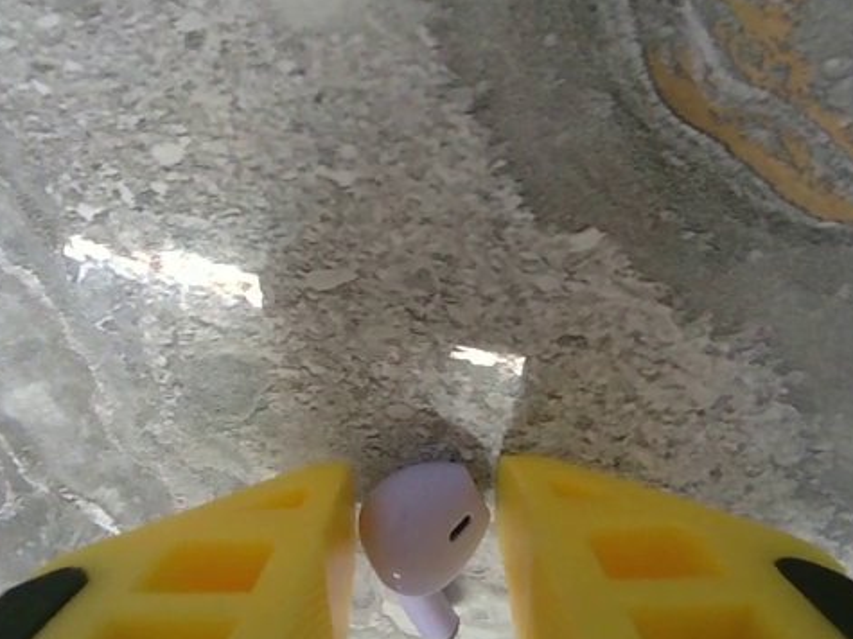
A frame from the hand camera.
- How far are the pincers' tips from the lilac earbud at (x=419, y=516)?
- 7 mm
